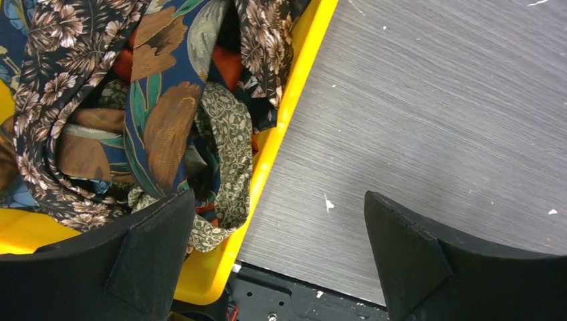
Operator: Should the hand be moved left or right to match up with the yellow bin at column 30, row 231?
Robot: Left.
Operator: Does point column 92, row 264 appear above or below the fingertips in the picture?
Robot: Below.
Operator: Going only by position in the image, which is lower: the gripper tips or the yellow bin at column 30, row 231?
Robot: The yellow bin at column 30, row 231.
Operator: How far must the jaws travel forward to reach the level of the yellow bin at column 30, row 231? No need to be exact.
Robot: 4 centimeters.
